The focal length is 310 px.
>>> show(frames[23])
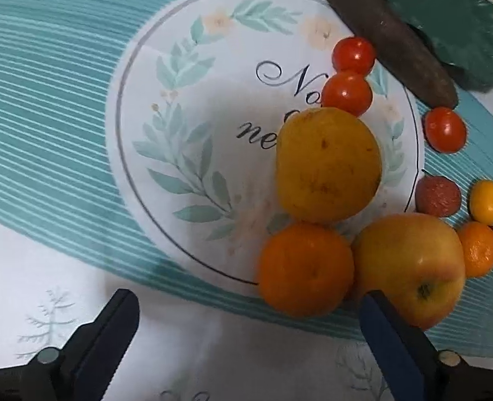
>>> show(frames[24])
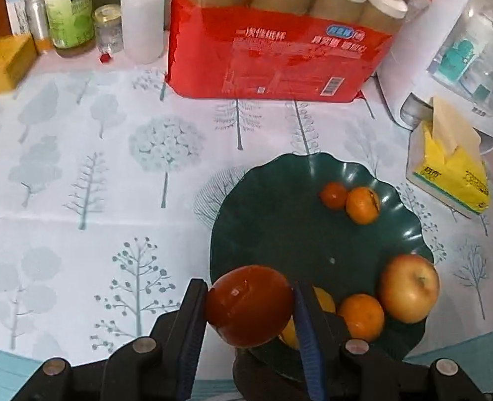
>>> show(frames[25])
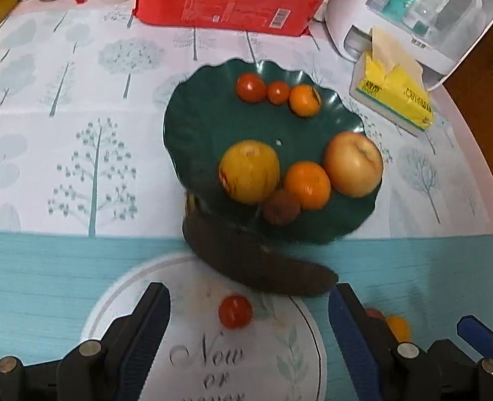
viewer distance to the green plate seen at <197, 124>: 30.2 cm.
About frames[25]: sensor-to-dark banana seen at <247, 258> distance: 23.3 cm.
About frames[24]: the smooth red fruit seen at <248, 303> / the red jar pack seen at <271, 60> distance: 30.4 cm.
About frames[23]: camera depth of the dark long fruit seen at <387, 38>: 16.6 cm.
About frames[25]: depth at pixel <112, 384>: 6.0 cm.
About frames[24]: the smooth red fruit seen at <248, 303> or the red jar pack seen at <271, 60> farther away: The red jar pack.
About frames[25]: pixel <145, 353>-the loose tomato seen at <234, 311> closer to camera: Pixel <145, 353>.
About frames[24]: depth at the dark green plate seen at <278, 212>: 31.1 cm.
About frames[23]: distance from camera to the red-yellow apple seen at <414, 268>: 12.0 cm.
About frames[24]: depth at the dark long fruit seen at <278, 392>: 20.5 cm.
